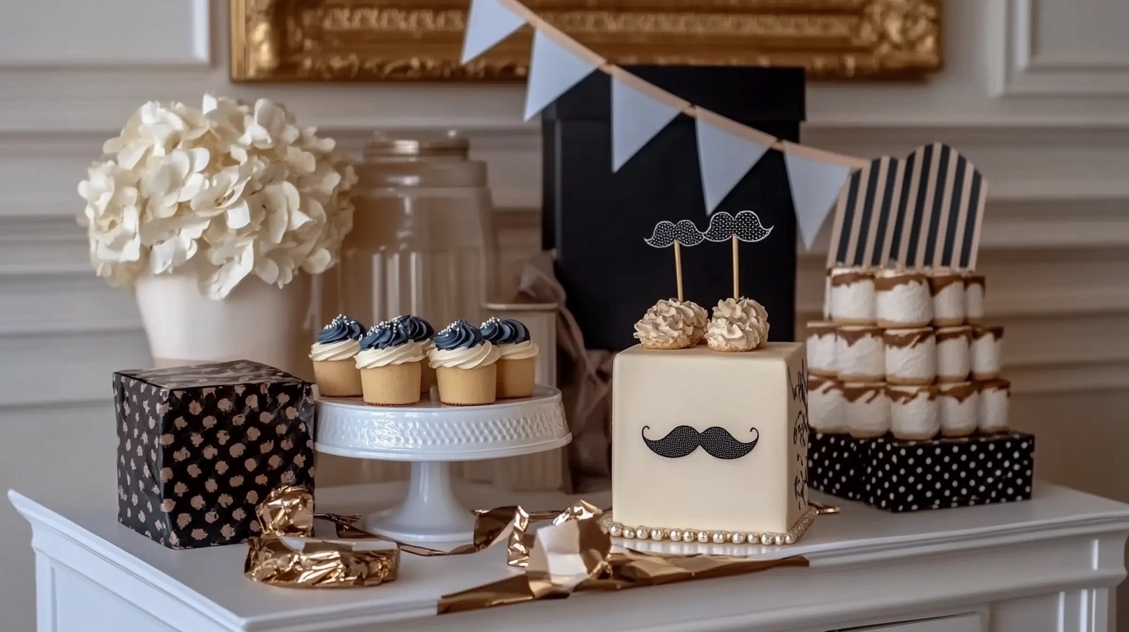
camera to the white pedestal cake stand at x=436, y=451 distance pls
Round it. 1.8 metres
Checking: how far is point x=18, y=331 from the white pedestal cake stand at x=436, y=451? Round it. 0.6 metres
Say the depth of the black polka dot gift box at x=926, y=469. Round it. 2.0 metres
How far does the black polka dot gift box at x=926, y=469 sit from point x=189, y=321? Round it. 0.8 metres
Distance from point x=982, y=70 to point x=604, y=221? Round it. 0.7 metres
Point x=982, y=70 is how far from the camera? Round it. 2.6 metres
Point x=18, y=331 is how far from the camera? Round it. 2.2 metres
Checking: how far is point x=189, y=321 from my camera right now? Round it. 2.0 metres
